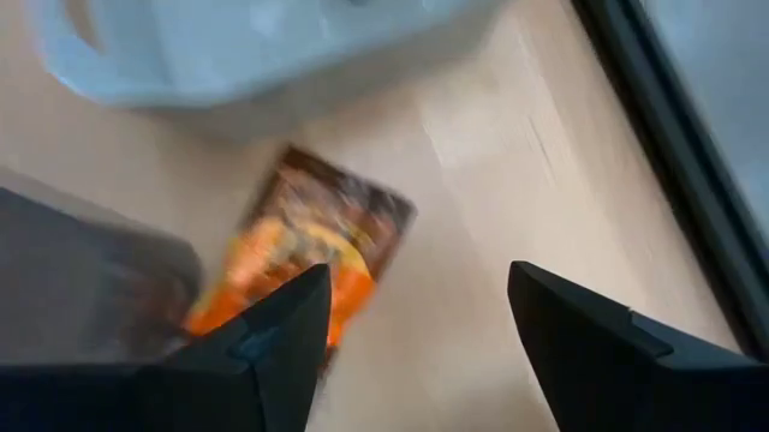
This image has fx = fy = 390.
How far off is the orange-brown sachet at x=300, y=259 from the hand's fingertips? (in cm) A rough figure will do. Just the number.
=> 10
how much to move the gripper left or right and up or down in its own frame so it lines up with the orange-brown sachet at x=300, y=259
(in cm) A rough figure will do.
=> left by 5; down by 4
